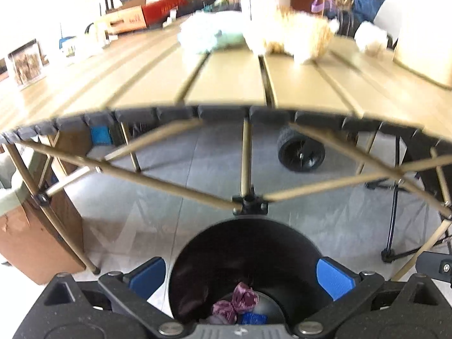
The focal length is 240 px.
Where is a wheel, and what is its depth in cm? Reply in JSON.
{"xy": [299, 153], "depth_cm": 77.9}
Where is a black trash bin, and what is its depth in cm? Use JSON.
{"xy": [262, 252], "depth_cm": 41.3}
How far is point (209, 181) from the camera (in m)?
0.811
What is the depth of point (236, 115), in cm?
14.2
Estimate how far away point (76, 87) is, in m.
0.196
